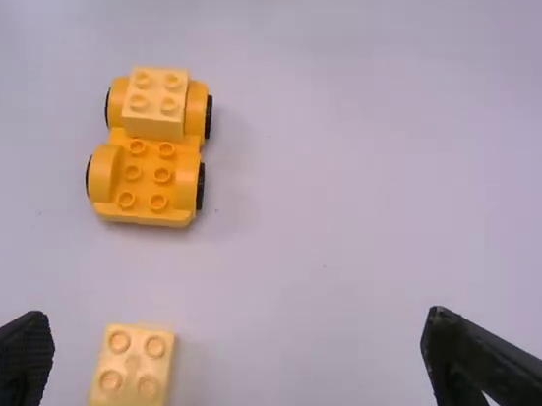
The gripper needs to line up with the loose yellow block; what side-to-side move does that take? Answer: Left: 4.5 cm
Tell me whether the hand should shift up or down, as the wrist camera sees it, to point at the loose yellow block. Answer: Down
